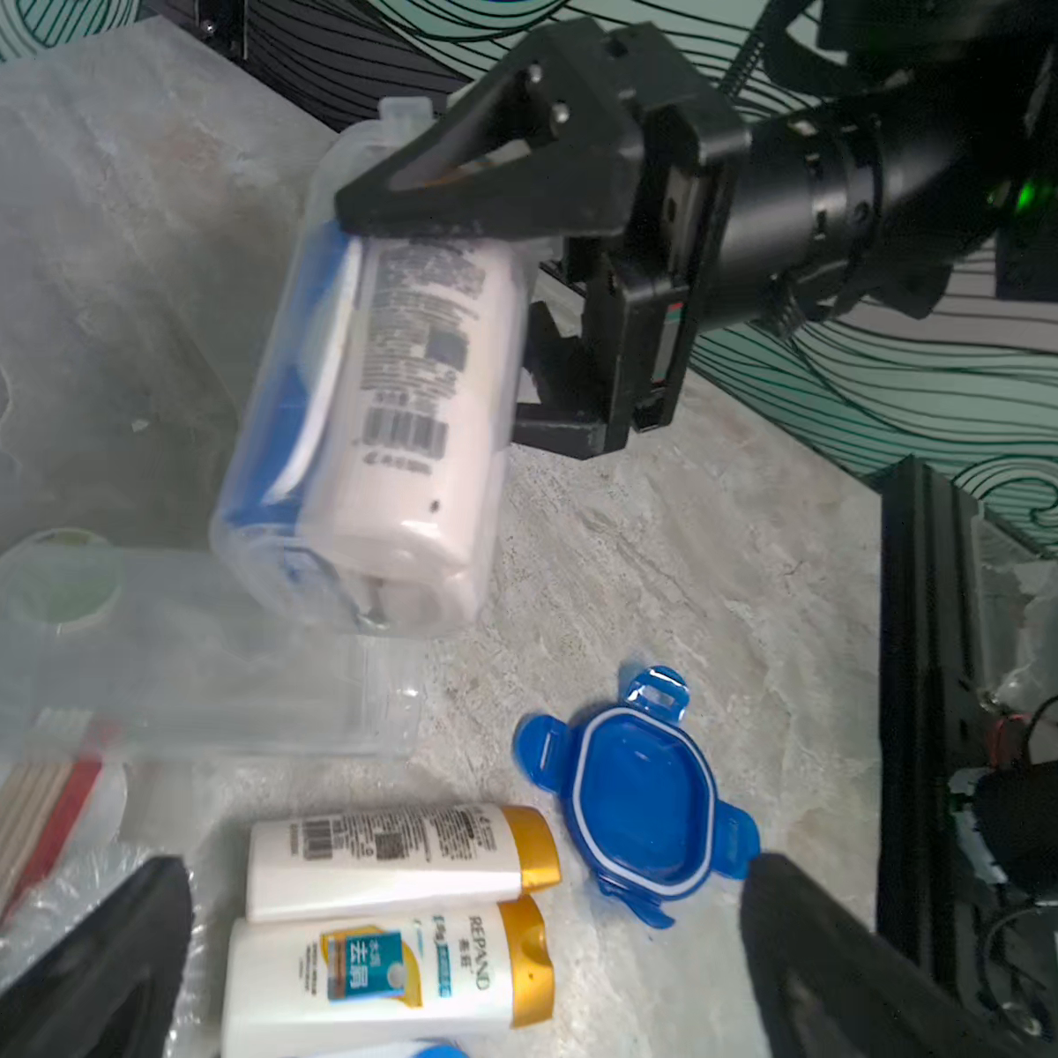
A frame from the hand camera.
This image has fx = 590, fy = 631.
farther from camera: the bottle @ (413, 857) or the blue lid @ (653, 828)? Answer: The blue lid
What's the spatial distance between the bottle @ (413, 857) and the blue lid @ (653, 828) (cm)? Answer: Approx. 12.9 cm
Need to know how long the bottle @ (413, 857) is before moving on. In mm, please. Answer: Approx. 118 mm
